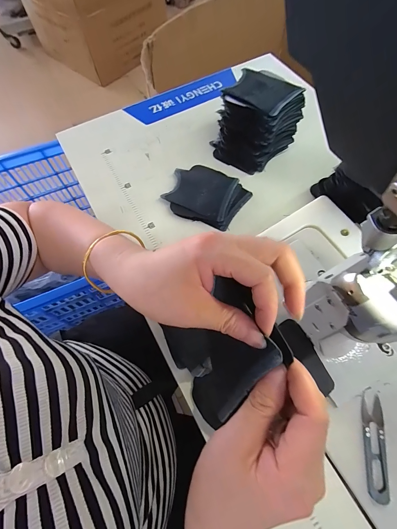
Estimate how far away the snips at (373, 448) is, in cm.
29.1
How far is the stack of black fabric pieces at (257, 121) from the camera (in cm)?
46.1
